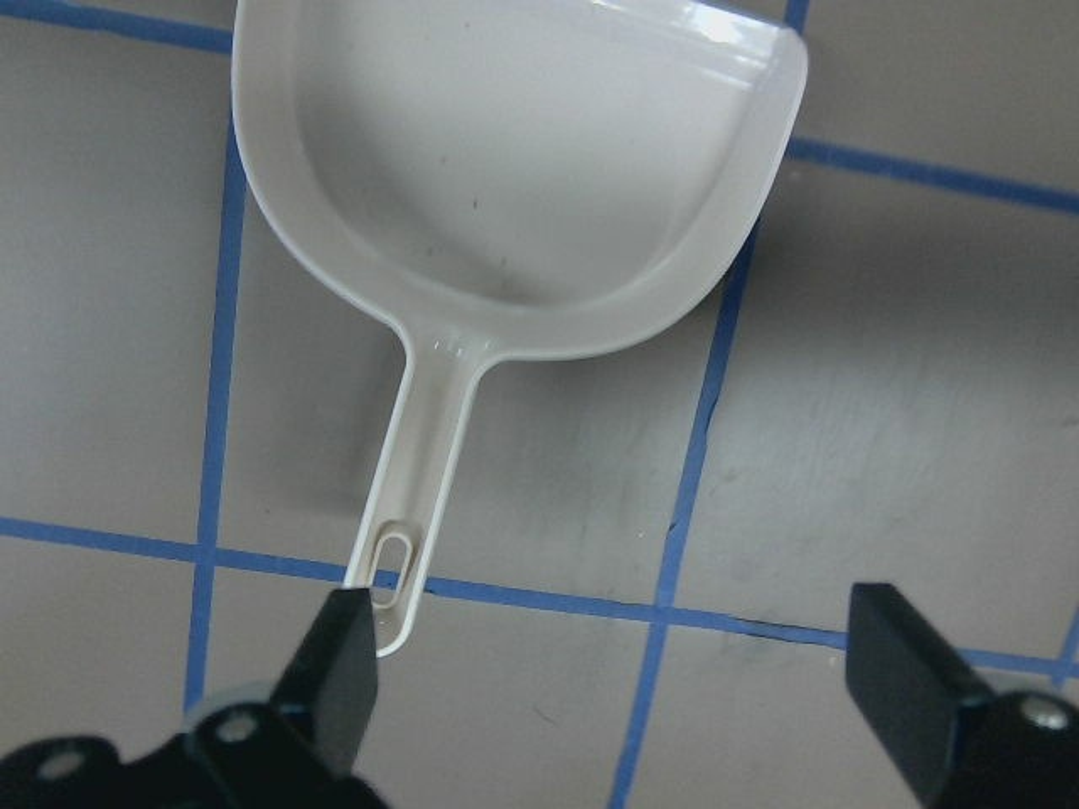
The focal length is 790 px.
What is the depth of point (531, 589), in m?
0.414
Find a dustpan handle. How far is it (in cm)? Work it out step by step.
Position in the image: (413, 476)
Endpoints: (372, 486), (443, 506)
Apparent size = √((443 − 372)² + (506 − 486)²) = 74 px
True size ≈ 3.0 cm
Depth = focal length × true size ÷ apparent size = 790 × 3.0 ÷ 74 = 32.0 cm
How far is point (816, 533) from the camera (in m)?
0.416
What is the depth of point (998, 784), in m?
0.091
